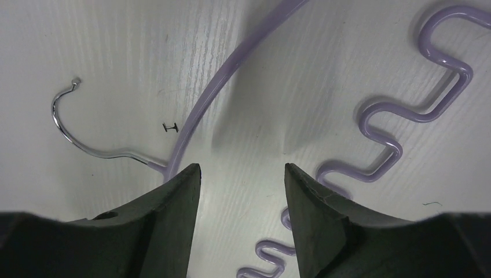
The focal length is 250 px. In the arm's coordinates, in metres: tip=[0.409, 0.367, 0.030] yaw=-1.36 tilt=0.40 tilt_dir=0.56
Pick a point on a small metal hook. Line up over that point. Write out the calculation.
Small metal hook: at (103, 154)
Going straight down, the gripper lands at: (245, 153)
Gap right in the image ≈ -0.107 m
Gap up in the image ≈ -0.012 m
Image right, in the arm's axes = (cos(yaw), sin(yaw)) = (cos(-1.36), sin(-1.36)) = (0.209, -0.978)
Image up, in the arm's axes = (-sin(yaw), cos(yaw)) = (0.978, 0.209)
Move = gap right × image right + gap up × image up = -0.107 × (0.209, -0.978) + (-0.012) × (0.978, 0.209) = (-0.034, 0.102) m
Target = tip + move = (0.409, 0.367) + (-0.034, 0.102) = (0.375, 0.469) m
Length of the move = √((-0.034)² + 0.102²) = 0.108 m
Lined up before the move (within 0.02 m)? 0.108 ≥ 0.02, so no
